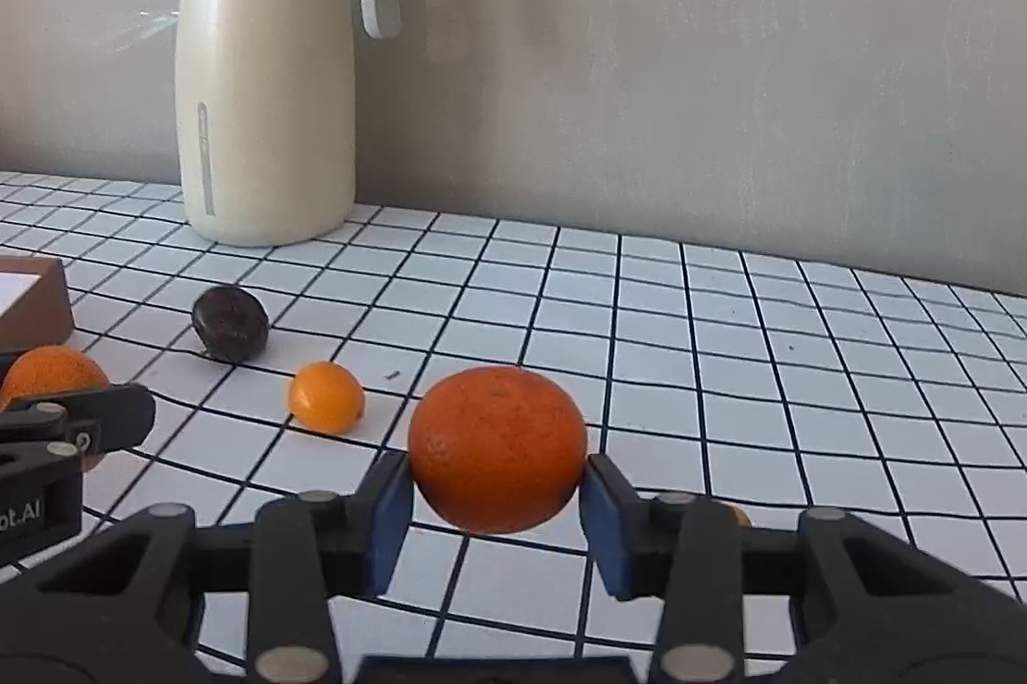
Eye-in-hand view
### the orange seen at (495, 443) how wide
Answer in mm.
It measures about 36 millimeters.

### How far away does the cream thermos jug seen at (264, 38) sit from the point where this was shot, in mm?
That's 407 millimeters.

